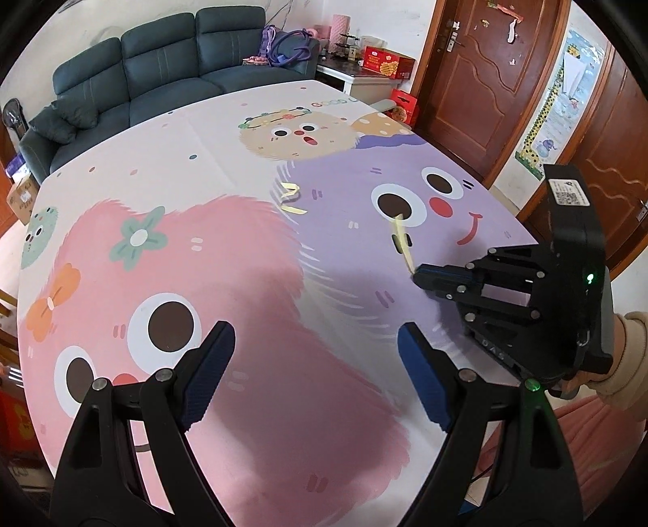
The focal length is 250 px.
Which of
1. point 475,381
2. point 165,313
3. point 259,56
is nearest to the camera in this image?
point 475,381

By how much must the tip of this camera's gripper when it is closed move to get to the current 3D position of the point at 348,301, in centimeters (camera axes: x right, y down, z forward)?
(2.4, 0.2, 6.8)

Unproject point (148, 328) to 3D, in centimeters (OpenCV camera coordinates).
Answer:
(-13.5, 5.7, 15.5)

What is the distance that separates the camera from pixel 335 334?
18.1cm

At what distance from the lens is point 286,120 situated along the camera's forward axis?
36.2cm

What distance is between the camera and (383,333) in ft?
0.609

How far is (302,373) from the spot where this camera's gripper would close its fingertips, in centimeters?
5.6

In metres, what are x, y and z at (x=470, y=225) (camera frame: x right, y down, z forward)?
(0.191, -0.039, 0.274)

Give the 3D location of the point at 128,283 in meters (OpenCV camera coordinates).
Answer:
(-0.172, 0.025, 0.173)

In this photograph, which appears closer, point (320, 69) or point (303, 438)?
point (303, 438)

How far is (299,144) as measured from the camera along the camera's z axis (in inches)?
12.56

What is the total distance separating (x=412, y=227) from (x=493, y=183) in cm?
187.8

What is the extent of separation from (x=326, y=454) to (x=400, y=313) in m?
0.127

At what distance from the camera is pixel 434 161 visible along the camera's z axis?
350 mm

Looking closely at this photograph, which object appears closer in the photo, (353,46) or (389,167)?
(389,167)

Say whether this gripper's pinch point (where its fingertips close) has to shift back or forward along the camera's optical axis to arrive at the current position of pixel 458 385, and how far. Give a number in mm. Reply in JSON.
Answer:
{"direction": "back", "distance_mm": 60}

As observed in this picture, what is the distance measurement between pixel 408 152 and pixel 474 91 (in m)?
1.951

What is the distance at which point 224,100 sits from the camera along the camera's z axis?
40.2cm

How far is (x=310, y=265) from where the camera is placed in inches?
8.35

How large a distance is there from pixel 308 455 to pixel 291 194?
238 millimetres

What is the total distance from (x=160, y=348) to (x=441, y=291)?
0.225 meters

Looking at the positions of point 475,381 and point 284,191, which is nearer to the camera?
point 475,381

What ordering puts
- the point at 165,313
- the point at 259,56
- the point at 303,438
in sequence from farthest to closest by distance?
the point at 259,56, the point at 165,313, the point at 303,438

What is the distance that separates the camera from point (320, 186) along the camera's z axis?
27.1 cm

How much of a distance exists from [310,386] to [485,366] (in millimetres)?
159

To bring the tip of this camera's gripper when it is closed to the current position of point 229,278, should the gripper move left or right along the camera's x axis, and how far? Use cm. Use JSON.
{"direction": "left", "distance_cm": 7.4}

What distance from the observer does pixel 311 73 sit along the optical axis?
59.33 inches
